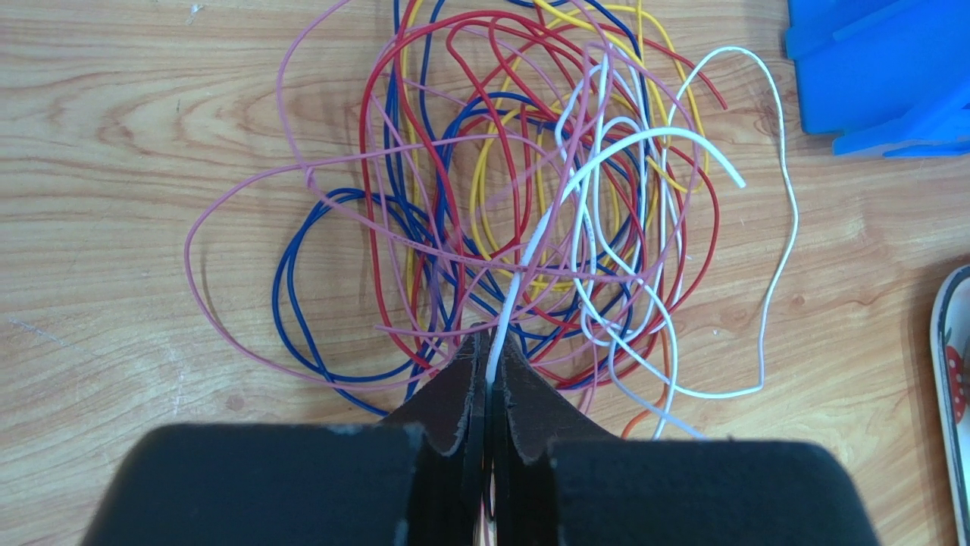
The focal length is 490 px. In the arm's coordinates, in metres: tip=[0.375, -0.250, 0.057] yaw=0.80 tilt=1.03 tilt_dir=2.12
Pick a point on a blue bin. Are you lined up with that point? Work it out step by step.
Blue bin: at (877, 50)
Where the gripper would land if it went straight down: (445, 337)
Gap right in the picture ~ 0.194 m
Gap up in the picture ~ 0.136 m
Picture right, in the arm's axes = (cos(yaw), sin(yaw)) = (cos(0.80), sin(0.80)) = (0.697, 0.717)
Picture up, in the arm's axes = (-sin(yaw), cos(yaw)) = (-0.717, 0.697)
Move = gap right * picture right + gap up * picture up = 0.194 * (0.697, 0.717) + 0.136 * (-0.717, 0.697) = (0.038, 0.234) m
Goal = tip + move = (0.375, -0.250) + (0.038, 0.234) = (0.413, -0.016) m
Distance to move = sqrt(0.038**2 + 0.234**2) = 0.237 m
Lined up (within 0.02 m)? 0.237 >= 0.02, so no
